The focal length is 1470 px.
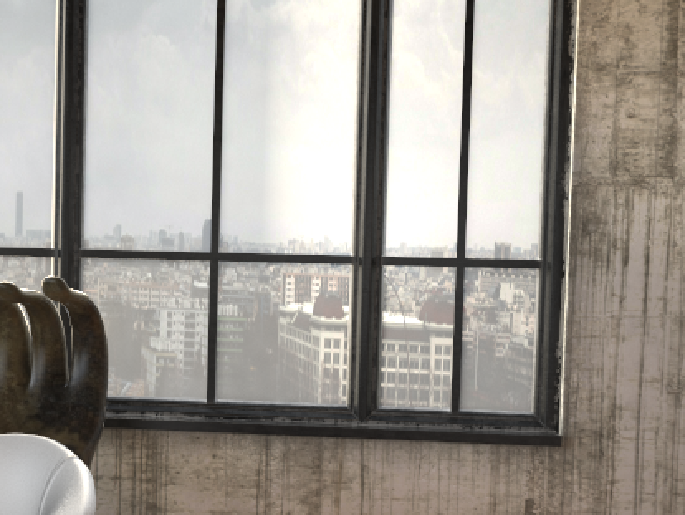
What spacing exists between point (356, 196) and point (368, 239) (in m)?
0.16

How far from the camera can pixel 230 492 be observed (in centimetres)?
527

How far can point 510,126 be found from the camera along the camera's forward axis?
5.34 metres

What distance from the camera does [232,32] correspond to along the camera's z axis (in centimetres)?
539

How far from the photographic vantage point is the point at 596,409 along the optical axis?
521cm

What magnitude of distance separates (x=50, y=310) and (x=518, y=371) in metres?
1.69

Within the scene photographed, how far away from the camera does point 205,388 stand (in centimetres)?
539

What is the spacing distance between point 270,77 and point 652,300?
1.56 meters

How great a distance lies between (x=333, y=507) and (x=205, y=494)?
1.52 ft

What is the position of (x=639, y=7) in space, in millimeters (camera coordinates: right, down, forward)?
(1003, -846, 5217)

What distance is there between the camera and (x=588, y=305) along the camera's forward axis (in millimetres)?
5214

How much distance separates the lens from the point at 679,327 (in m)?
5.20

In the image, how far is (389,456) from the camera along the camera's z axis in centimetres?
524

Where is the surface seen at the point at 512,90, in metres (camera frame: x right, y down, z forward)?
(0.59, -0.59, 5.34)

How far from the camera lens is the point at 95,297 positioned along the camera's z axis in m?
5.41

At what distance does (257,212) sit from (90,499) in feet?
6.14

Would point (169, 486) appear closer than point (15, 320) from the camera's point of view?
No

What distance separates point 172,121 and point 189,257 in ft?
1.64

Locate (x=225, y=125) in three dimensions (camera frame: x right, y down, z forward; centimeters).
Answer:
(-43, -48, 539)

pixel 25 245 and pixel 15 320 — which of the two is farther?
pixel 25 245

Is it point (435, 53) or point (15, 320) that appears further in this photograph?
point (435, 53)
